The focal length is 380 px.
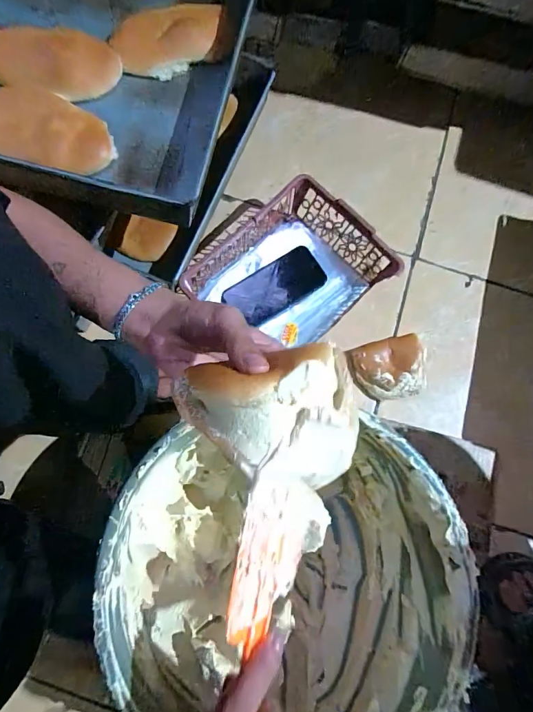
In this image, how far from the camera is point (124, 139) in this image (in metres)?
0.490

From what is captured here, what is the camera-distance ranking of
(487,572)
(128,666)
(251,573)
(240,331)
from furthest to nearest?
1. (487,572)
2. (128,666)
3. (240,331)
4. (251,573)

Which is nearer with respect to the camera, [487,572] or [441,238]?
[487,572]

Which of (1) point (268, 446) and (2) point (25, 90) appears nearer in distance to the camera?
(1) point (268, 446)

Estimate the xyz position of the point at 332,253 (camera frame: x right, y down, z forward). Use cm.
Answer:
(10.9, -17.7, 69.9)

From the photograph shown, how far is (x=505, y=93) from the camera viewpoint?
0.787m

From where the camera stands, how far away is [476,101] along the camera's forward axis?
2.646 ft

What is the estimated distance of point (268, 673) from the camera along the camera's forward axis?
22.1 cm

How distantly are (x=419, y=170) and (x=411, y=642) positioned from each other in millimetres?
751

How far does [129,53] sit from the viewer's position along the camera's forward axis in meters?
0.507

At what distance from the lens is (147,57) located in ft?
1.677

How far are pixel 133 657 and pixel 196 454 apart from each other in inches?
9.04

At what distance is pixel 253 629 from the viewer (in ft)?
0.736

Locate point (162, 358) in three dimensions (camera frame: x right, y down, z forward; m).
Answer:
(-0.085, 0.003, 0.299)

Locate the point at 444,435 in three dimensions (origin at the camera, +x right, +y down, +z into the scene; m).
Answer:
(0.282, 0.132, 0.666)

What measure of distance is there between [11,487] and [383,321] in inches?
26.19

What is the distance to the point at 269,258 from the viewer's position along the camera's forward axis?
677 mm

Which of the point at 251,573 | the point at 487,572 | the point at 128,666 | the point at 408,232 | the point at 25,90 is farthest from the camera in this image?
the point at 408,232

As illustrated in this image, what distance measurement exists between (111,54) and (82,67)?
0.043 metres

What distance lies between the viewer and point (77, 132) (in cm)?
46.3

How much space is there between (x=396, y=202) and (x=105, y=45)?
1.742 feet

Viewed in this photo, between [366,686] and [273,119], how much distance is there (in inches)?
35.71

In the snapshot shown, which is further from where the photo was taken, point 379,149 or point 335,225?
point 379,149
